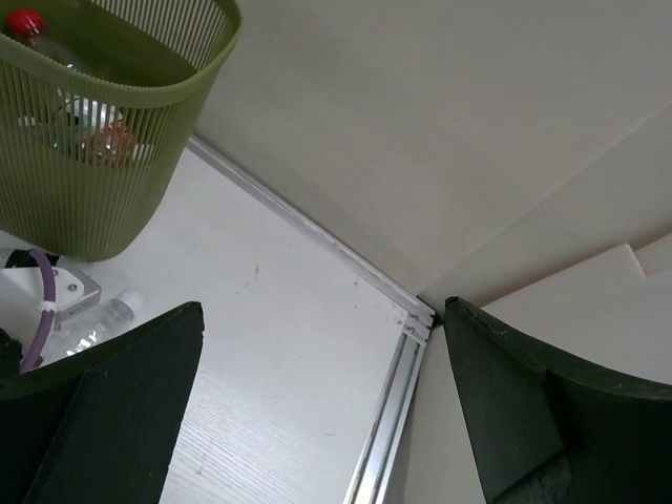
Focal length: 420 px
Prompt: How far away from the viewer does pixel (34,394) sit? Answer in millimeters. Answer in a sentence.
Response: The estimated depth of pixel (34,394) from the camera is 71 mm.

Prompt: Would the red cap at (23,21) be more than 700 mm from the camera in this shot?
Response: nope

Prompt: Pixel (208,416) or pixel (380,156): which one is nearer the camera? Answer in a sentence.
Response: Of pixel (380,156) and pixel (208,416), the one nearer the lens is pixel (208,416).

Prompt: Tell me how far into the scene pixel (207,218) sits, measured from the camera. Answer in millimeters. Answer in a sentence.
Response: The distance from the camera to pixel (207,218) is 633 mm.

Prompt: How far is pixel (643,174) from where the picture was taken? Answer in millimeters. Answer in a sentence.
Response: Pixel (643,174) appears at a camera distance of 499 mm.

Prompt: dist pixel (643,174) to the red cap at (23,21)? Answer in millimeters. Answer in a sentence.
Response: Going straight from pixel (643,174) to the red cap at (23,21) covers 726 mm.

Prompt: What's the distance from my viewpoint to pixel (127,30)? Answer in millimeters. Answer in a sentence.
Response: The distance between the camera and pixel (127,30) comes out to 486 mm.

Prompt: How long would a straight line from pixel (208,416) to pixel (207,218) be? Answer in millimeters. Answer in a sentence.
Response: The direct distance between pixel (208,416) and pixel (207,218) works out to 288 mm.

